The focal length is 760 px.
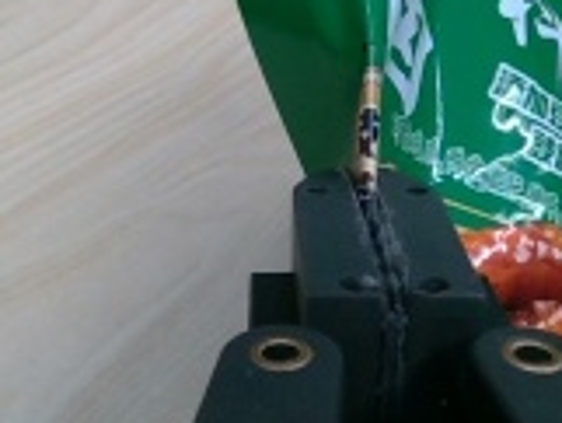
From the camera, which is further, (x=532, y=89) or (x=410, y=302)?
(x=532, y=89)

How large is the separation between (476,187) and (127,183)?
16.2 centimetres

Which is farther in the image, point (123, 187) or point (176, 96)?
point (176, 96)

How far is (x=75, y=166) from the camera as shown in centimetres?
27.3

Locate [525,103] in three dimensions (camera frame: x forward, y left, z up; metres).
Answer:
(0.148, -0.048, 0.021)

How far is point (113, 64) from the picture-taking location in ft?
1.035

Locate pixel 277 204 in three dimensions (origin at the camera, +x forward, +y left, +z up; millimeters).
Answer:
(278, 1, 3)

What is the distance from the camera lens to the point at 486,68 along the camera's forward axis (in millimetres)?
142

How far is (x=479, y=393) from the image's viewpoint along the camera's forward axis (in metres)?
0.068

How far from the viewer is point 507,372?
6.8cm

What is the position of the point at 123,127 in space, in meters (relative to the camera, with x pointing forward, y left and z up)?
(0.291, 0.060, 0.032)

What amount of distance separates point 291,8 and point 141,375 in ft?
0.447

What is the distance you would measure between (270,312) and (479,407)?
0.090 ft

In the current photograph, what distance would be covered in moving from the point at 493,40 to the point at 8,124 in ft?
0.650

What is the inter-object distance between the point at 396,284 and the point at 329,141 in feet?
0.187

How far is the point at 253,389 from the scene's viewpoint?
65 mm

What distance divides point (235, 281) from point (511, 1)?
136mm

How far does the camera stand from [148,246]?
25.5 centimetres

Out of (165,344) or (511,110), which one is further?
(165,344)

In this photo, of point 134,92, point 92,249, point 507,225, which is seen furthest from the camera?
point 134,92

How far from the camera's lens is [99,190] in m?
0.268

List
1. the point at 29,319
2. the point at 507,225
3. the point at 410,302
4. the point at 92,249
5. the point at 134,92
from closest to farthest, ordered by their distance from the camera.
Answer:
1. the point at 410,302
2. the point at 507,225
3. the point at 29,319
4. the point at 92,249
5. the point at 134,92

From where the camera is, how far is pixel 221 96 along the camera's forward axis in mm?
314
